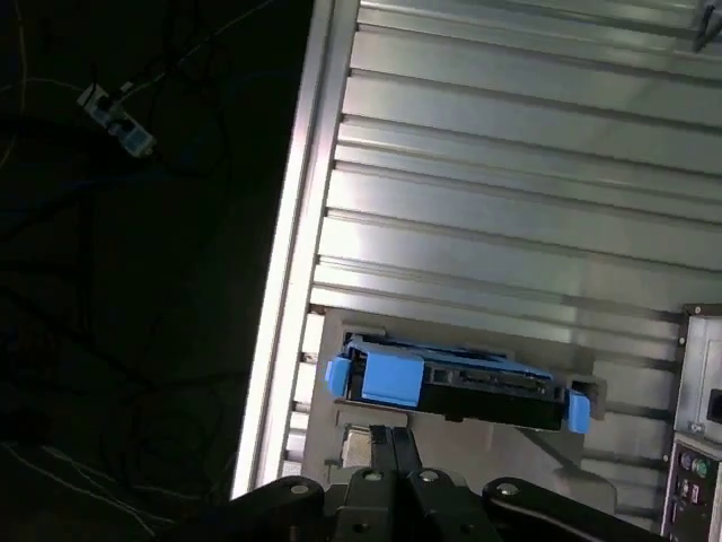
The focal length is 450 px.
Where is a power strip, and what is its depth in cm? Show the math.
Location: (139, 143)
Edge pixels: (84, 90), (151, 153)
Apparent size = √((151 − 84)² + (153 − 90)²) = 92 px
Actual size ≈ 24.4 cm
Distance = focal length × actual size ÷ apparent size = 450 × 24.4 ÷ 92 = 119.3 cm
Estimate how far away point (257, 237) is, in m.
1.20
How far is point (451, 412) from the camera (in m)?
0.20
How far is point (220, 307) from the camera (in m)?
1.19
